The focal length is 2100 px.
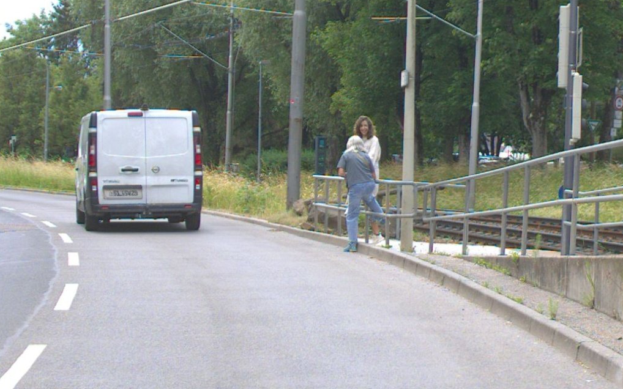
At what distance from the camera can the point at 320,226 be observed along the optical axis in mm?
32667

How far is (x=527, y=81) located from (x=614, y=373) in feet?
220

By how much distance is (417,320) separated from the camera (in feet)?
58.2

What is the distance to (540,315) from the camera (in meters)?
16.8

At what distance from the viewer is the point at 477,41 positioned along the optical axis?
78849mm

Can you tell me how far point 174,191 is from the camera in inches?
1288

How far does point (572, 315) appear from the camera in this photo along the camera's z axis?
52.0 feet

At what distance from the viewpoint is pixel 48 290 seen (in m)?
20.6

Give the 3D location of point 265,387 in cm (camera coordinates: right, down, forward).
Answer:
(-28, 117, 1281)

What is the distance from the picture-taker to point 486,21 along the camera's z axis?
71556 millimetres

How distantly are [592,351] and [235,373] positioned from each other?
8.00ft

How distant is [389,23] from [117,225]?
47362mm

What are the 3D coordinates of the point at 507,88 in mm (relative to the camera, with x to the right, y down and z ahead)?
(7281, -3878, 77578)

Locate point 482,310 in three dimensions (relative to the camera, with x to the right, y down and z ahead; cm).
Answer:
(153, 103, 1875)

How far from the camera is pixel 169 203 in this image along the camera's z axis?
32702 mm

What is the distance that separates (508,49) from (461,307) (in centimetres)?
5847
